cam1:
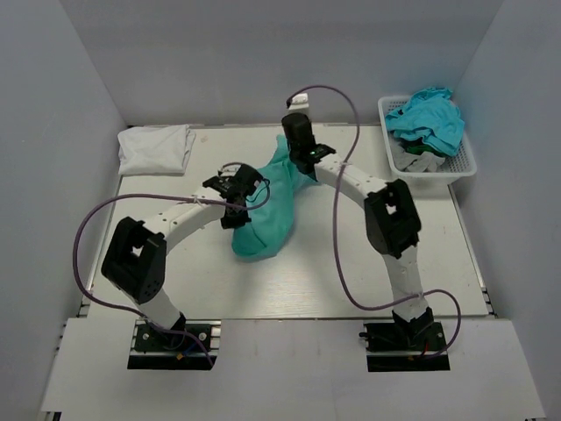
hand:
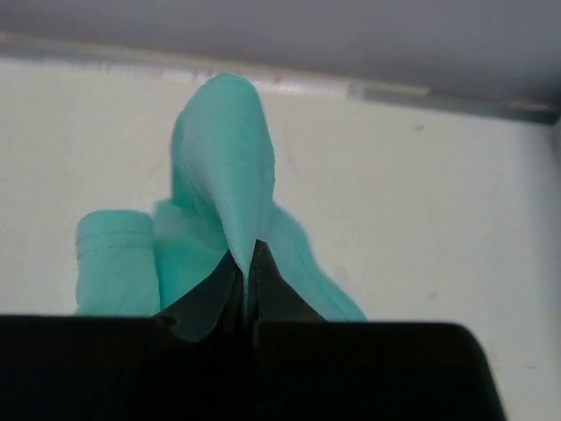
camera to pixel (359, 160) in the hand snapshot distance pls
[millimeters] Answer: 355 mm
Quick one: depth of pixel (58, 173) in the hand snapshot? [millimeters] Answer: 299 mm
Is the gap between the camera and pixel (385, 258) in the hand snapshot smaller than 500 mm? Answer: yes
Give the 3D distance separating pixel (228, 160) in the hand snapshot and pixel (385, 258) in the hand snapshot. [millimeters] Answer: 222 mm
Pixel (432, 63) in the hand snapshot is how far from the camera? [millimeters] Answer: 369 mm
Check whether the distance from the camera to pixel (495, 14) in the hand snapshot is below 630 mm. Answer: yes
